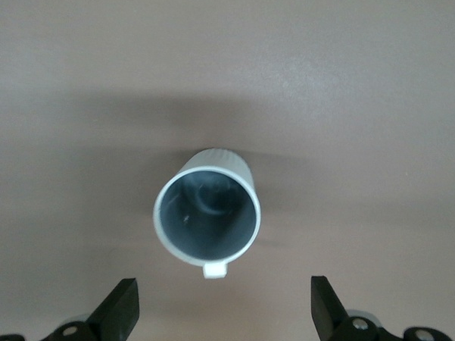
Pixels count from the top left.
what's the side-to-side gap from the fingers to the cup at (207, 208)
My estimate is 3cm to the left.

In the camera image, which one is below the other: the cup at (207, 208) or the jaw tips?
The jaw tips appear below the cup at (207, 208) in the camera image.

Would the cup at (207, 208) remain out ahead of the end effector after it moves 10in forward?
no

